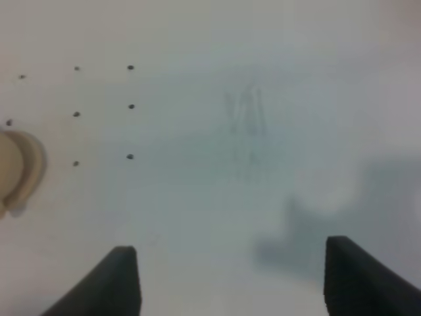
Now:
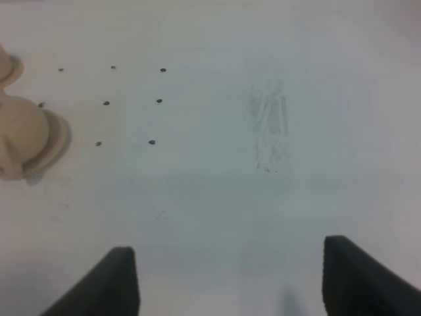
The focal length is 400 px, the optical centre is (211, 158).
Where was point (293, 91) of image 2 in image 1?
[266, 82]
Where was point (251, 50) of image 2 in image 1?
[220, 34]
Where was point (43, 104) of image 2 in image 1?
[10, 121]
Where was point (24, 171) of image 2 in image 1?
[6, 206]
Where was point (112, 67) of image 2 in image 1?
[76, 68]
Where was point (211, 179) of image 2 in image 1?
[193, 193]
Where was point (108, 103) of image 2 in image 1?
[78, 113]
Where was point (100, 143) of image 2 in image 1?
[77, 162]
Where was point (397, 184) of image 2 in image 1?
[372, 181]
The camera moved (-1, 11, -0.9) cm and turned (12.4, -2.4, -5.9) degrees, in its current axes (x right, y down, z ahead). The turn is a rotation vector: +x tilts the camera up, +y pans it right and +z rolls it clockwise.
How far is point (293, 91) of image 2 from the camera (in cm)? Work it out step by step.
In image 1: (266, 82)
Lens distortion: small
With the camera's turn undone = (266, 82) rotated by (-12.4, 2.4, 5.9) degrees = (285, 176)
Parallax in y = 176 - 91 = 85 px
Pixels from centre = 176 - 158 = 18 px
Depth = (focal length * move down - pixels from centre * move ahead) / parallax = (400 * 11 - 18 * (-0.9)) / 85 = (4400 - (-16.2)) / 85 = 4416.2 / 85 = 52.0 cm
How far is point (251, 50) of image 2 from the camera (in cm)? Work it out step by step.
In image 1: (220, 34)
Lens distortion: small
With the camera's turn undone = (220, 34) rotated by (-12.4, 2.4, 5.9) degrees = (244, 126)
Parallax in y = 126 - 50 = 76 px
Pixels from centre = 126 - 158 = -32 px
Depth = (focal length * move down - pixels from centre * move ahead) / parallax = (400 * 11 - (-32) * (-0.9)) / 76 = (4400 - 28.8) / 76 = 4371.2 / 76 = 57.5 cm
